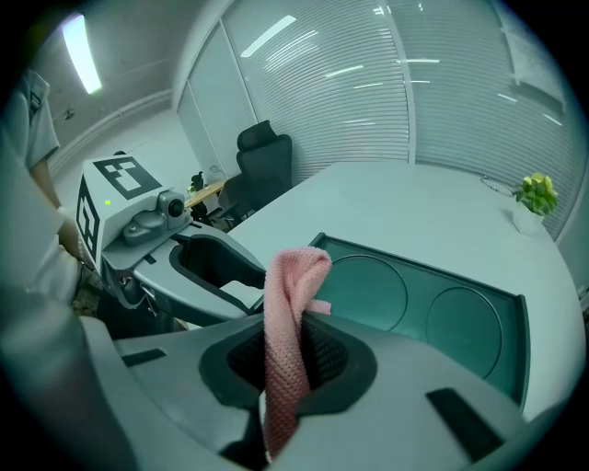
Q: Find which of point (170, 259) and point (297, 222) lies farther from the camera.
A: Point (297, 222), it's more distant.
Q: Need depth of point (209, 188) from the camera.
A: The depth is 160.8 centimeters.
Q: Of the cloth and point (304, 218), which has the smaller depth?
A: It's the cloth.
